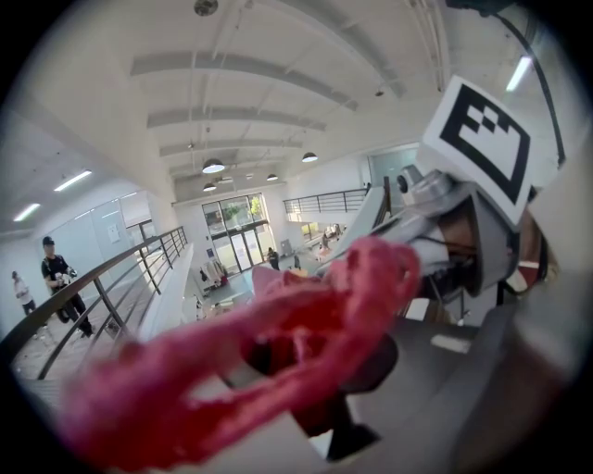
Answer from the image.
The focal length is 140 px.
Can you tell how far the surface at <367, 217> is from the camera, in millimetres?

3062mm.

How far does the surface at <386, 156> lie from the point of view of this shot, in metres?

Depth: 4.478m.

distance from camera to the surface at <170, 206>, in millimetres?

Approximately 4309mm.

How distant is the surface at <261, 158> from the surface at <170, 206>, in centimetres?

About 446.3cm, straight-line.

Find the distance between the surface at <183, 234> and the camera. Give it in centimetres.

It's roughly 519.8cm from the lens.

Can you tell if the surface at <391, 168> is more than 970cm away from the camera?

no

